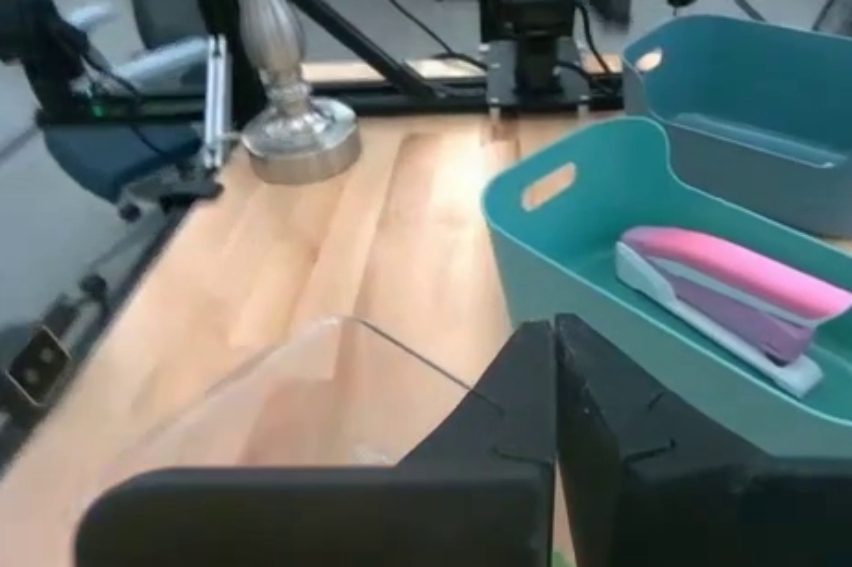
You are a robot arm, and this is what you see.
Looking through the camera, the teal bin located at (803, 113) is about 631 millimetres away.
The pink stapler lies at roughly 390 millimetres from the camera.
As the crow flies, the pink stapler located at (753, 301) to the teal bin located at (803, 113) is 337 millimetres.
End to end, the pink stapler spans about 153 millimetres.
